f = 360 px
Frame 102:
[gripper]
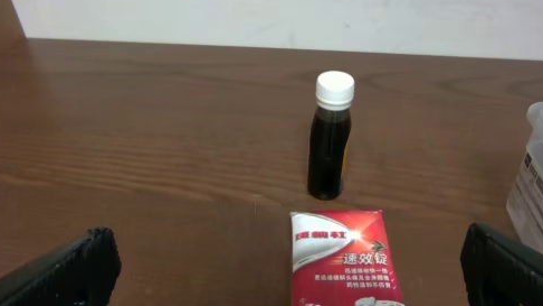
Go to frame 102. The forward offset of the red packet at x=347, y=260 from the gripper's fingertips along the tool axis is 0.100 m.
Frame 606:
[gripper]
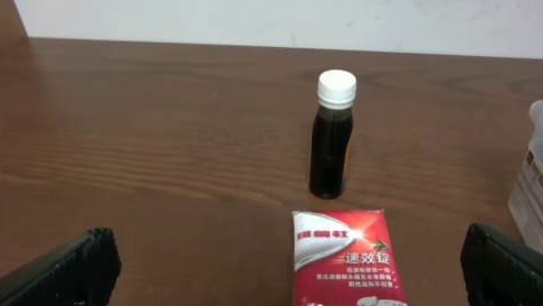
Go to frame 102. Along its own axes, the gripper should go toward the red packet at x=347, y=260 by 0.043 m right and 0.117 m down.
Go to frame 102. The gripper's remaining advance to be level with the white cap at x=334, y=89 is 0.186 m.
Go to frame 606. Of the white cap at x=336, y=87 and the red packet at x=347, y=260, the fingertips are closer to the red packet.
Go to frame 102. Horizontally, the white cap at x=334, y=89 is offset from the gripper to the right.
